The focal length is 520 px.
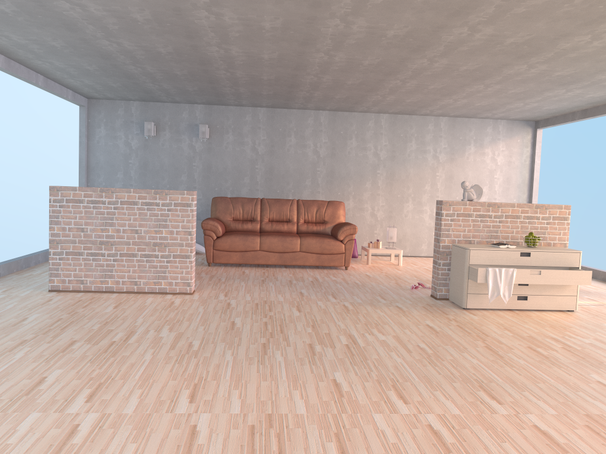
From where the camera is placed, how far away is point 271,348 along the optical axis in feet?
12.0

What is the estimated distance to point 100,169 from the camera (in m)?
8.73

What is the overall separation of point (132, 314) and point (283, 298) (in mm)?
1524

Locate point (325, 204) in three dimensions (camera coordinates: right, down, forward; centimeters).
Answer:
(35, -35, 812)

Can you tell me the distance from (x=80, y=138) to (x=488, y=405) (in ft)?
25.5

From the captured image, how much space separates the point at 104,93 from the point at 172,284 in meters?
4.17

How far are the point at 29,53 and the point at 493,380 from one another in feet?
18.3

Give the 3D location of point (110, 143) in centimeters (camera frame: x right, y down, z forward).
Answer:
(-319, -138, 872)

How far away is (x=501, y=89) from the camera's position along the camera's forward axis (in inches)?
261

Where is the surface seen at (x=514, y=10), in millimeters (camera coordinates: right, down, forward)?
(1539, -1573, 3817)

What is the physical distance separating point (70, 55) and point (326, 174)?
4.55 metres

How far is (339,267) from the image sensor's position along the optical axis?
766 cm

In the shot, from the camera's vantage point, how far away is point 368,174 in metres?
9.09

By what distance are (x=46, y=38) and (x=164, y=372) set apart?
3669mm

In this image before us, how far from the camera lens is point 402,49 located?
497cm

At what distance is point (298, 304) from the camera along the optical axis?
16.8ft

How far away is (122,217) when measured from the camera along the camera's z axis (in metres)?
5.24

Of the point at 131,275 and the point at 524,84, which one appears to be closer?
the point at 131,275

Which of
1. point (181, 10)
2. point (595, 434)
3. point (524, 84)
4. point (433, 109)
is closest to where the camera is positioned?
point (595, 434)

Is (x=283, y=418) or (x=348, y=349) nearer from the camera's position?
(x=283, y=418)

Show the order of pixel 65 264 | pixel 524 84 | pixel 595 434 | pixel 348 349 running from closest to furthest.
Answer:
pixel 595 434 < pixel 348 349 < pixel 65 264 < pixel 524 84

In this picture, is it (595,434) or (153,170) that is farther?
(153,170)

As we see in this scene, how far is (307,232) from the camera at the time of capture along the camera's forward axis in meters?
7.92
